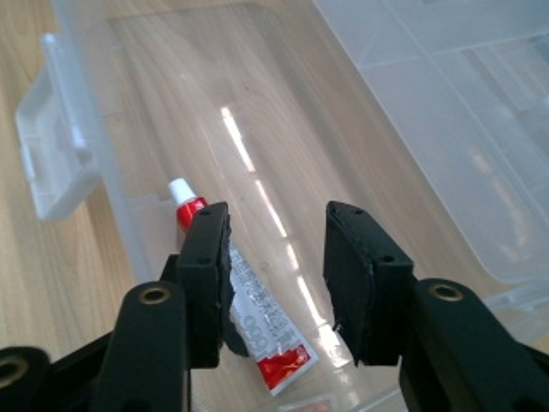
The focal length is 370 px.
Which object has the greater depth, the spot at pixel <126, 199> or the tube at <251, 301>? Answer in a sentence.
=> Of the spot at pixel <126, 199> and the tube at <251, 301>, the one sitting further away is the tube at <251, 301>.
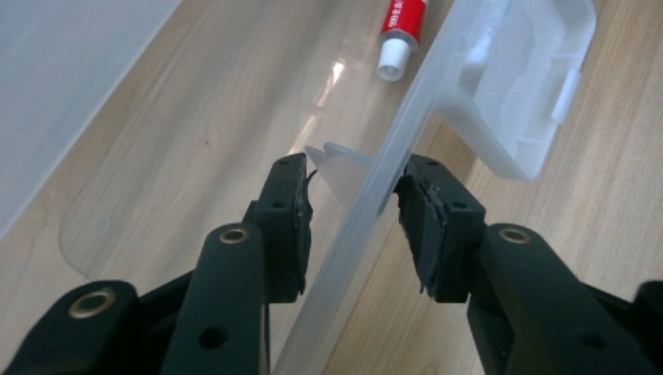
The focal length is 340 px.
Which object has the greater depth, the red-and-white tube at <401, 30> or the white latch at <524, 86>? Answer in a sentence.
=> Of the red-and-white tube at <401, 30> and the white latch at <524, 86>, the one sitting further away is the red-and-white tube.
